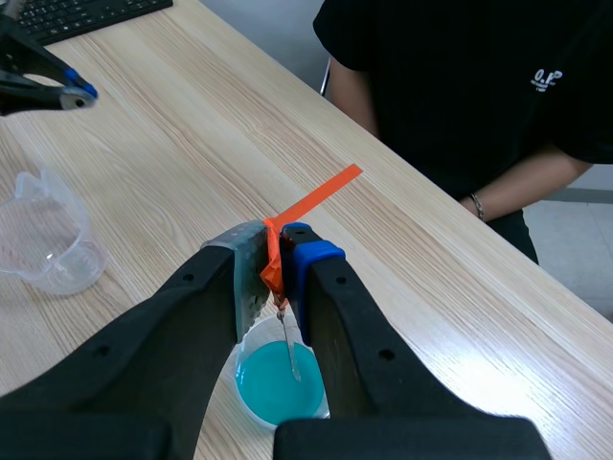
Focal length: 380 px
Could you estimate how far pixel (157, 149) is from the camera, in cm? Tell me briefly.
From the viewpoint of this photo, pixel (157, 149) is 52 centimeters away.
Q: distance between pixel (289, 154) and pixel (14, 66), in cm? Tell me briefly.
Pixel (289, 154) and pixel (14, 66) are 31 centimeters apart.
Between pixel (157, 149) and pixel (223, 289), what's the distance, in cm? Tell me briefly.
The Euclidean distance from pixel (157, 149) to pixel (223, 289) measures 48 centimeters.
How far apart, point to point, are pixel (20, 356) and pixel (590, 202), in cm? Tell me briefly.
Taking depth into account, pixel (20, 356) and pixel (590, 202) are 188 centimeters apart.
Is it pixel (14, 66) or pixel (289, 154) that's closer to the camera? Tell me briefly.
Weighing pixel (14, 66) against pixel (289, 154) for camera distance, the nearer is pixel (14, 66).
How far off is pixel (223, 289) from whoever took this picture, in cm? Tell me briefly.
The z-distance from the camera to pixel (223, 289) is 10 centimeters.
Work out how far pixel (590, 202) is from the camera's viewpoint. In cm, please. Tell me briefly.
The range from the camera to pixel (590, 202) is 154 centimeters.
